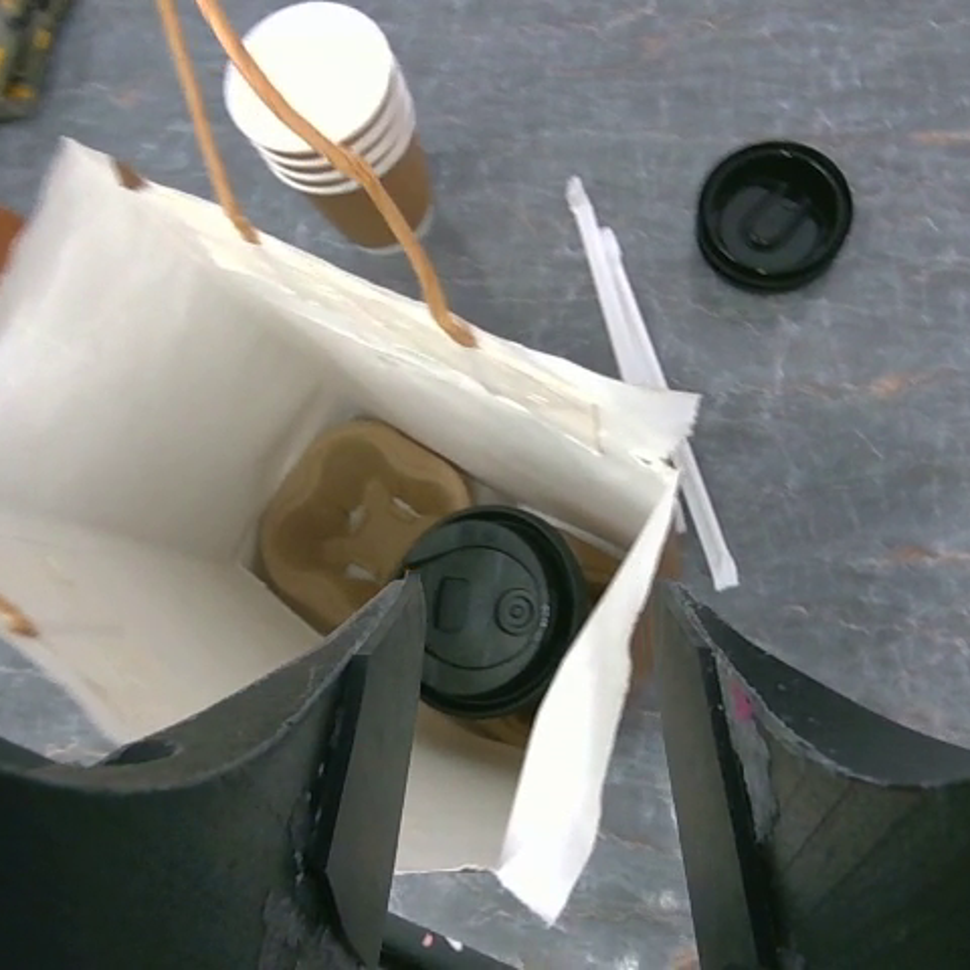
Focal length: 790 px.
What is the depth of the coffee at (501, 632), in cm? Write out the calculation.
True size ≈ 8.4 cm
Edge pixels: (481, 509), (514, 712)
Size in the image = √((514 - 481)² + (712 - 509)²) = 206 px
Depth = focal length · true size / size in the image = 790 · 8.4 / 206 = 32.2 cm
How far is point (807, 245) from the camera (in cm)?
47.2
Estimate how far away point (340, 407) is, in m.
0.444
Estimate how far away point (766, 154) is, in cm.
46.5
